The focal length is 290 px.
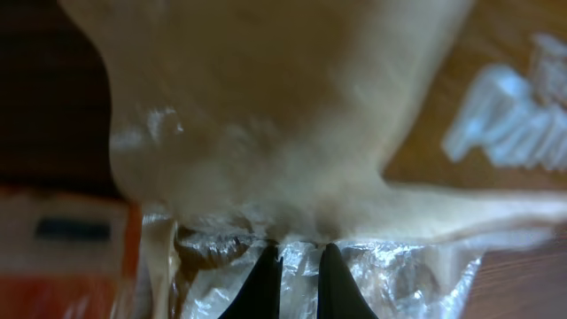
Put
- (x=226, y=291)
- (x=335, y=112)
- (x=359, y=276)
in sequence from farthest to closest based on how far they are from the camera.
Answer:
(x=359, y=276)
(x=226, y=291)
(x=335, y=112)

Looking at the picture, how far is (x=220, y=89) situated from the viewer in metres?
0.061

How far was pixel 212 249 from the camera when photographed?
88mm

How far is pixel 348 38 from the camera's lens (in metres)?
0.064

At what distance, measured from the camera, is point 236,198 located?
0.253 feet

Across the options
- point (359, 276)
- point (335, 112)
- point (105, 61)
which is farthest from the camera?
point (359, 276)

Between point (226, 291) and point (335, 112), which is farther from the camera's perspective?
point (226, 291)

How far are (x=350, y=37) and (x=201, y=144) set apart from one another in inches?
1.63

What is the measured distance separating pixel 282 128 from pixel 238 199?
0.075 feet

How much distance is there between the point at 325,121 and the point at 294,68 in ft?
0.055

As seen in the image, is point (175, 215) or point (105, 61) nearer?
point (105, 61)

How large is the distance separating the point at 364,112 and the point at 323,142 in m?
0.013

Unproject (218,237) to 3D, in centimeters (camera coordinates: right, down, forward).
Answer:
(-2.0, 2.3, 8.6)

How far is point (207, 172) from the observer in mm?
71

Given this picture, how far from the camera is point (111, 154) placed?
2.48 inches

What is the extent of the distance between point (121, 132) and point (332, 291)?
0.189ft

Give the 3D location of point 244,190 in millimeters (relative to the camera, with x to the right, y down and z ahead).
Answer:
(-11, 8, 77)

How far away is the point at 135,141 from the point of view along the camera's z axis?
0.063m

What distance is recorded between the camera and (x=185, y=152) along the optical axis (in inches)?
2.62

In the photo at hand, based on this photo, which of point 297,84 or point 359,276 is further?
point 359,276

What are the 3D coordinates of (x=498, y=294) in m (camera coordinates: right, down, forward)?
(0.144, 0.091, 0.192)

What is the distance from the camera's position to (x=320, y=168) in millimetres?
82
